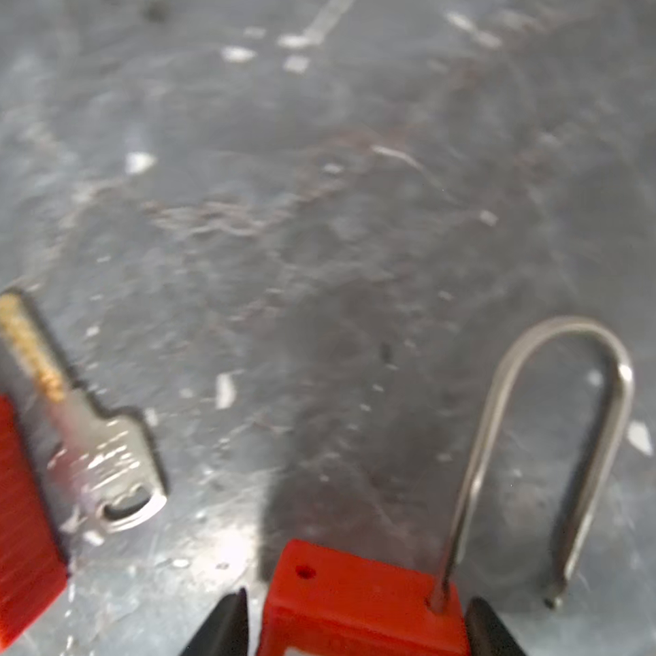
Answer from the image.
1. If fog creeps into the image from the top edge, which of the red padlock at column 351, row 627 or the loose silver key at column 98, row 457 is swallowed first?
the loose silver key
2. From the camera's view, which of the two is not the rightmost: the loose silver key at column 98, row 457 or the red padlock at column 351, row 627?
the loose silver key
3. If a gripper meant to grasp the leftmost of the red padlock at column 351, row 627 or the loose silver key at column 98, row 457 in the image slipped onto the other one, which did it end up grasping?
the red padlock
